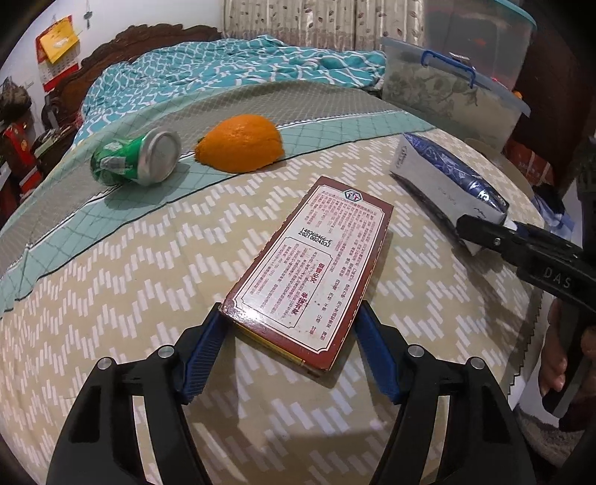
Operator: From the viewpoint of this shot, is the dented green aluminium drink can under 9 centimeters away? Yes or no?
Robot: No
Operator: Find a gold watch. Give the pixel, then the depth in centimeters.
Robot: No gold watch in view
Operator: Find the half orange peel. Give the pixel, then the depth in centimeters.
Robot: (240, 143), 19 centimeters
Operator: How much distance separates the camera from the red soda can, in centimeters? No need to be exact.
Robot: Not found
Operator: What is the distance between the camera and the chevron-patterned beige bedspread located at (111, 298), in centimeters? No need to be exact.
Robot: 12 centimeters
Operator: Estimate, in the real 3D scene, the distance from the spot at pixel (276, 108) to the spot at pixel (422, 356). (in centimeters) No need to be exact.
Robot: 40 centimeters
